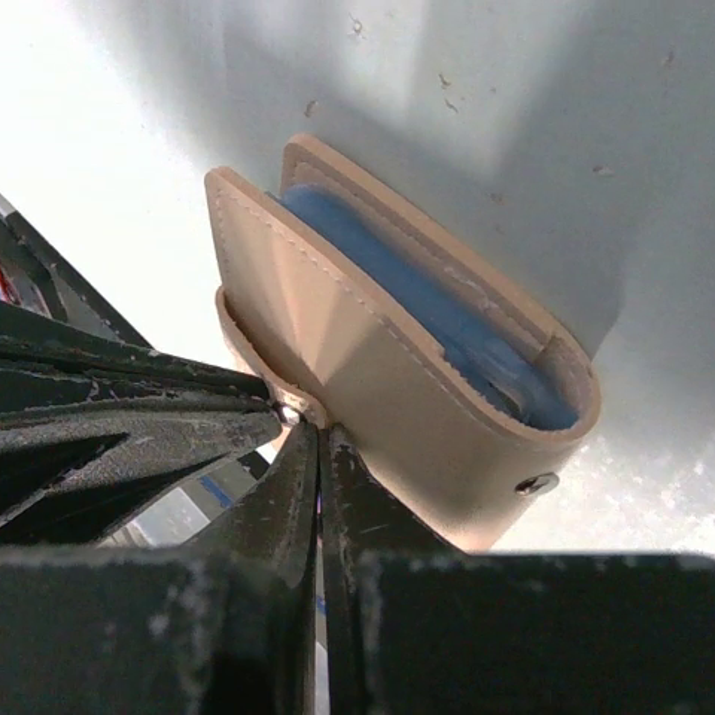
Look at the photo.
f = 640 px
In this image, the depth of the tan card holder at [328, 338] is roughly 0.119 m.
